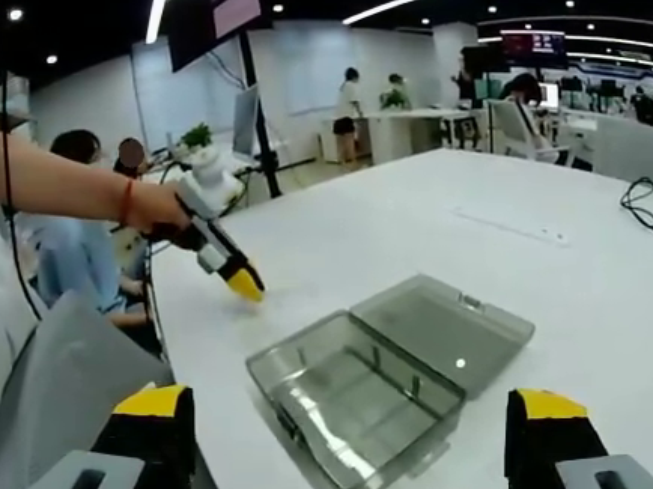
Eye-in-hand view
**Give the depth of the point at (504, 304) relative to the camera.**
About 13.3in.

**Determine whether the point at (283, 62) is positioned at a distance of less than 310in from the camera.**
Yes.

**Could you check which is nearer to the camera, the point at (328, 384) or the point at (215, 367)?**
The point at (328, 384).

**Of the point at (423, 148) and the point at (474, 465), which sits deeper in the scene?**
The point at (423, 148).

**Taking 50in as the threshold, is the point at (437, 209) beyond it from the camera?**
No.

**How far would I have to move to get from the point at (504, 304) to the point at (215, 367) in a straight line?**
About 13.8in.

